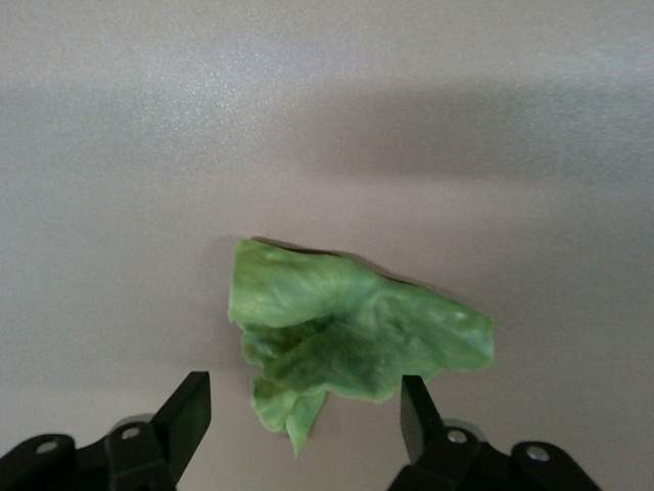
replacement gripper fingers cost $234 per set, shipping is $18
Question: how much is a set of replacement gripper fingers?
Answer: A set of replacement gripper fingers costs $234.

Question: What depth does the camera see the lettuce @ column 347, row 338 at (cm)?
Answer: 16.9 cm

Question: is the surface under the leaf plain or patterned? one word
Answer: Plain

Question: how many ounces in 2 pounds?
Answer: 32 ounces

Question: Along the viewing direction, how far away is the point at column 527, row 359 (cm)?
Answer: 17.6 cm

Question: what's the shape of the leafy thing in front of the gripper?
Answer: It's an irregular, folded shape with a pointed bit hanging at the bottom.

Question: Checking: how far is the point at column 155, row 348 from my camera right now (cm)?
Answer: 18.8 cm

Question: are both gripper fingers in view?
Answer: Yes, both are visible.

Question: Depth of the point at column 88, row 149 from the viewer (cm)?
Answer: 15.9 cm

